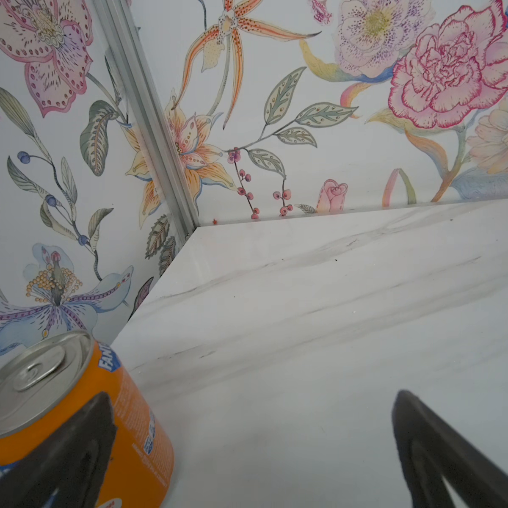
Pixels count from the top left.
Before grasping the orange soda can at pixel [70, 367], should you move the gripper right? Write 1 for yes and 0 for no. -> 0
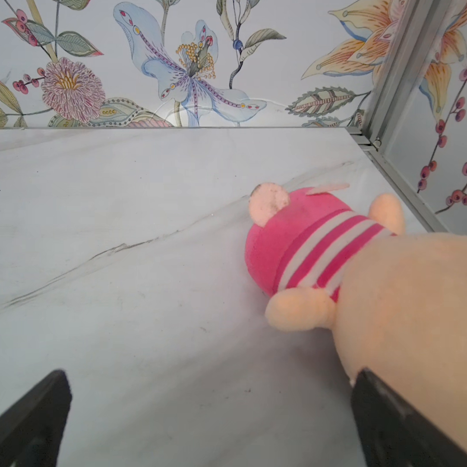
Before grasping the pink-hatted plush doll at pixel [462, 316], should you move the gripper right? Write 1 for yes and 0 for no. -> 1
